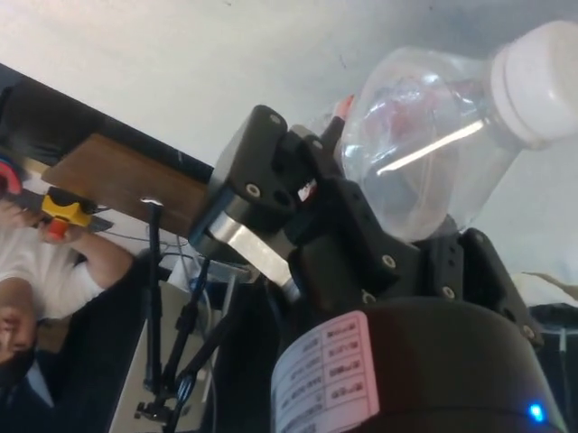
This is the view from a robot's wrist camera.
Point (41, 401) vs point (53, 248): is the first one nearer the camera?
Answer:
No
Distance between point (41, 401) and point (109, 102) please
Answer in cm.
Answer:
Roughly 338 cm
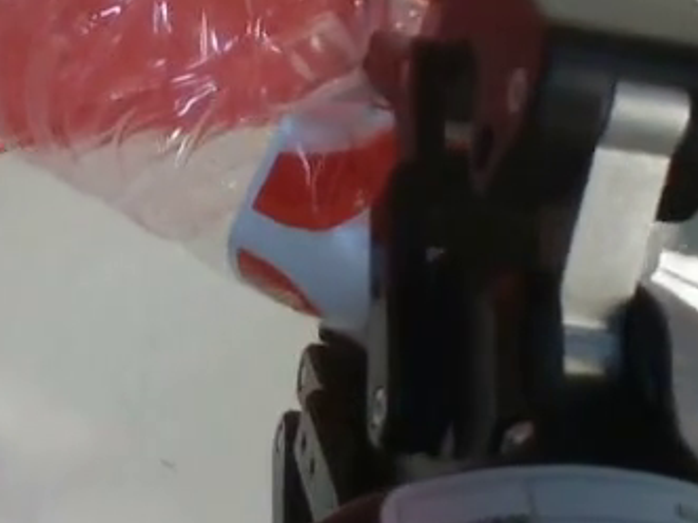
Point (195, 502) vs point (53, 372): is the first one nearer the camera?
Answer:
No
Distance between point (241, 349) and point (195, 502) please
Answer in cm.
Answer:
Roughly 9 cm
